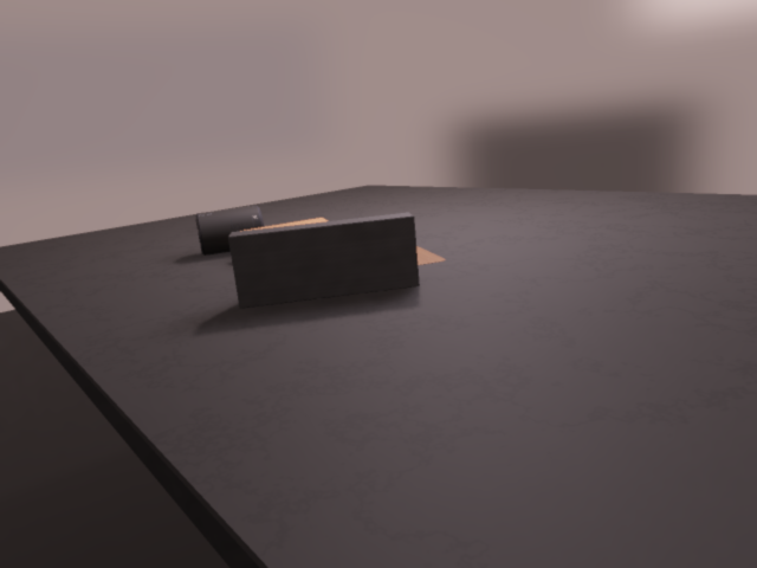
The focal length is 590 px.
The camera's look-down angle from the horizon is 15 deg.
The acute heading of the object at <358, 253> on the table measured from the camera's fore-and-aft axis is 84 deg.
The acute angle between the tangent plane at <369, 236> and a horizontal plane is 90 deg.
